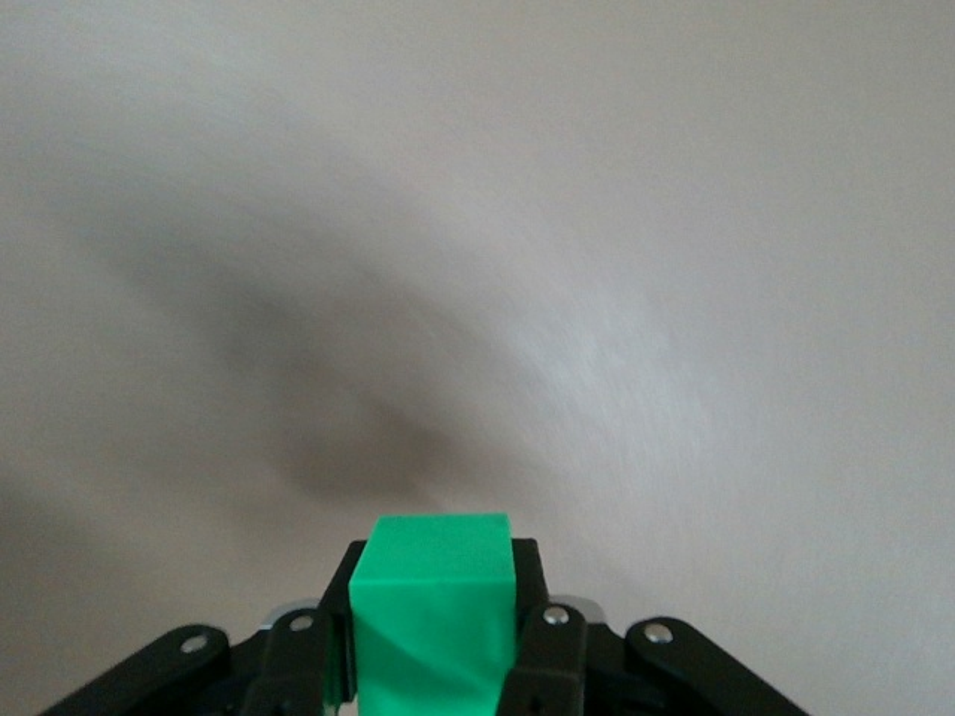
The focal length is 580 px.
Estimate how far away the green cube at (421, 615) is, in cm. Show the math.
Real size ≈ 3.3 cm
Opposite edges: (354, 615), (515, 615)
Size in the image = 515 - 354 = 161 px
Depth = focal length · real size / size in the image = 580 · 3.3 / 161 = 11.9 cm
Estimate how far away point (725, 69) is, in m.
0.21
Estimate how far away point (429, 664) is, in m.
0.12
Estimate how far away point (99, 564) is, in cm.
22.1
